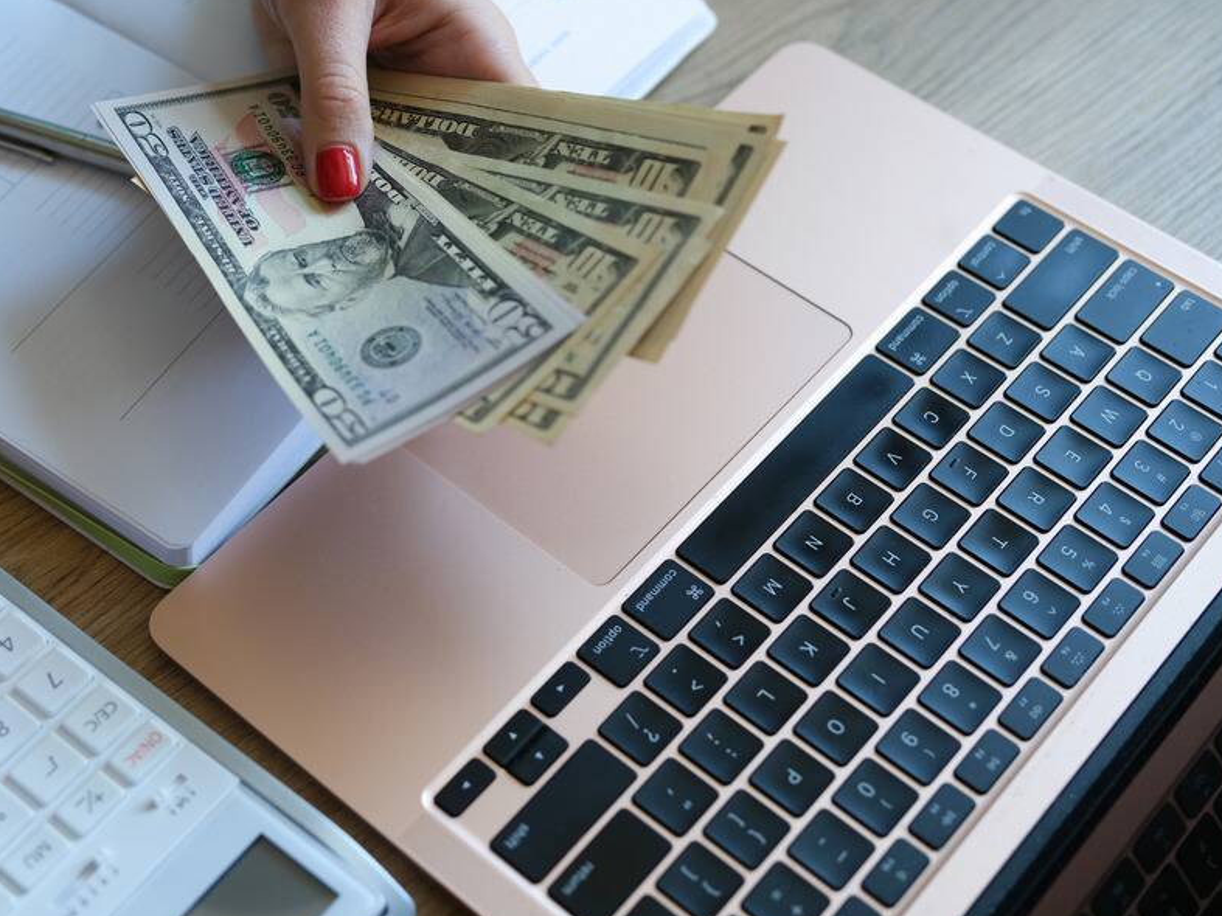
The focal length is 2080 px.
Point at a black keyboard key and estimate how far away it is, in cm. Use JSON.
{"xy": [794, 469], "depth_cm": 62.7}
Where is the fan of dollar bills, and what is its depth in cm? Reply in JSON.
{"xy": [449, 239], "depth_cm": 63.2}
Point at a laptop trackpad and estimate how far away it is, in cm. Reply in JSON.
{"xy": [648, 426], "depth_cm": 64.1}
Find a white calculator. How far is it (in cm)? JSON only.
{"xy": [31, 809], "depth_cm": 55.7}
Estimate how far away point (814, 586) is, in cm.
60.2
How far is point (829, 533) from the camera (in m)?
0.613
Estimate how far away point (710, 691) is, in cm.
58.3
